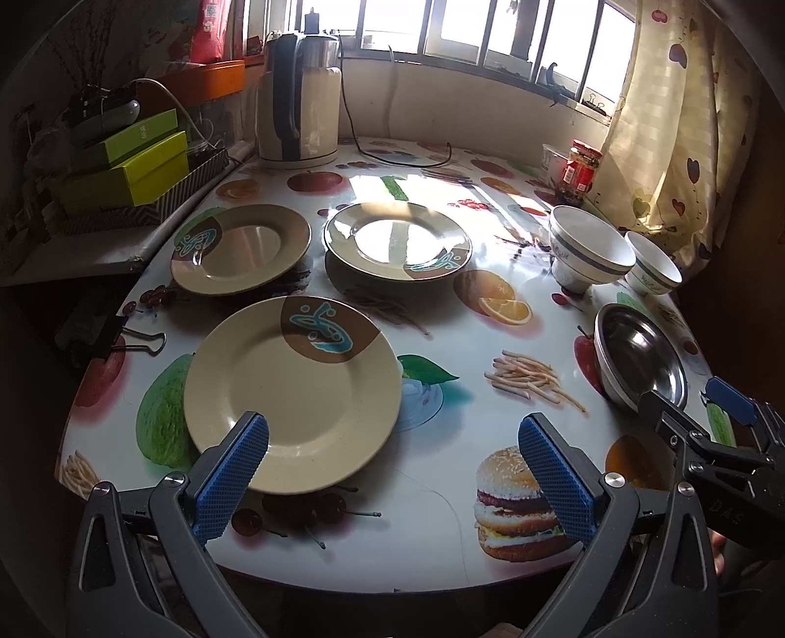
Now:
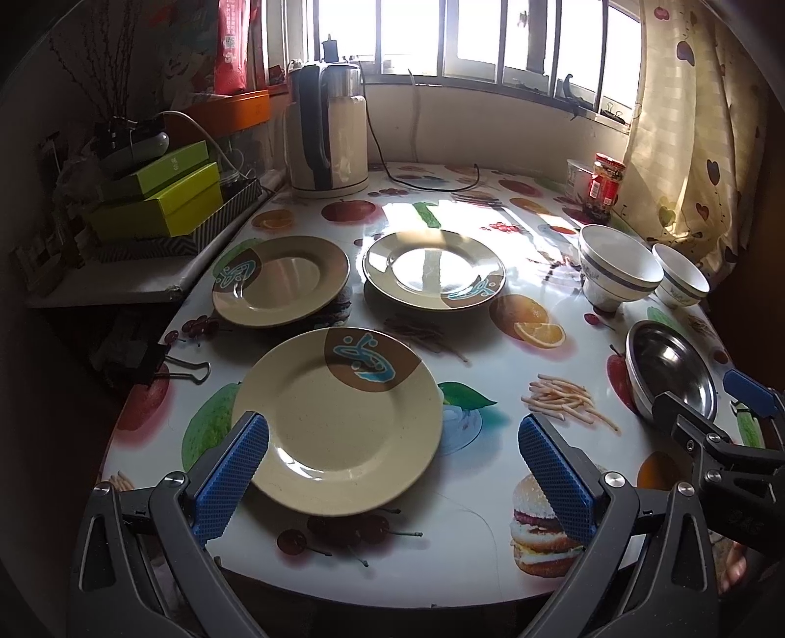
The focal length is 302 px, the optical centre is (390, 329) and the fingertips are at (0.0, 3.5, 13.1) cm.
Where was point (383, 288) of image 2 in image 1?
[345, 258]
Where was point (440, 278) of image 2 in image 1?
[405, 250]
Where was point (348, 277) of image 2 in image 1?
[309, 246]
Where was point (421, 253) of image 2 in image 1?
[387, 225]
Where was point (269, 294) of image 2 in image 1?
[228, 262]
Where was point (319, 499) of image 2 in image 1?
[273, 477]
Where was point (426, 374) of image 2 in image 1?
[385, 346]
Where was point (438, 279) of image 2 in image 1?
[403, 251]
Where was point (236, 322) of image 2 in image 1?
[193, 290]
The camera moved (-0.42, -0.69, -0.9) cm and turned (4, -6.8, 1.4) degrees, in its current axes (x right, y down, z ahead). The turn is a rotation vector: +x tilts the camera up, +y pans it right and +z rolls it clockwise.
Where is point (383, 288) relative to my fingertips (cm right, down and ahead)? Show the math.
Match in image 1: (345, 258)
Lens distortion: small
With the camera's turn undone = (345, 258) rotated by (-4, 6.8, -1.4) degrees = (380, 281)
Shift in y = 281 - 288 = -7 px, too small to triangulate
Estimated depth ≈ 27.5 cm
Right of the camera = (x - centre x) * depth / focal length = (383 - 390) * 27.5 / 302 = -0.6 cm
Down from the camera = (y - centre y) * depth / focal length = (288 - 329) * 27.5 / 302 = -3.7 cm
From the fingertips = (right, down, depth) - fingertips = (-0.6, -3.7, 27.5) - (0.0, 3.5, 13.1) = (-0.6, -7.2, 14.4) cm
Would the fingertips close on that exact spot? no
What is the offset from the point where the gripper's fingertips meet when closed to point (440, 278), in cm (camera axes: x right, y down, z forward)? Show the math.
Match in image 1: (405, 250)
Lens distortion: small
With the camera's turn undone = (405, 250) rotated by (-4, 6.8, -1.4) degrees = (439, 271)
Shift in y = 271 - 278 = -7 px, too small to triangulate
Estimated depth ≈ 30.3 cm
Right of the camera = (x - centre x) * depth / focal length = (440 - 390) * 30.3 / 302 = 5.0 cm
Down from the camera = (y - centre y) * depth / focal length = (278 - 329) * 30.3 / 302 = -5.1 cm
From the fingertips = (right, down, depth) - fingertips = (5.0, -5.1, 30.3) - (0.0, 3.5, 13.1) = (5.0, -8.6, 17.2) cm
Would the fingertips close on that exact spot? no
